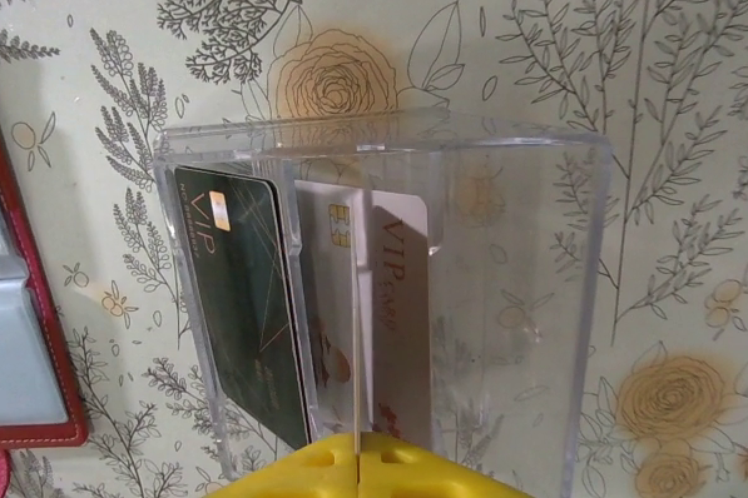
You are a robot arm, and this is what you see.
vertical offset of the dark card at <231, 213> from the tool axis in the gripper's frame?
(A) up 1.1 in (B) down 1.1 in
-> A
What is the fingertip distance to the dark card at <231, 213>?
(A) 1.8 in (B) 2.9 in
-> B
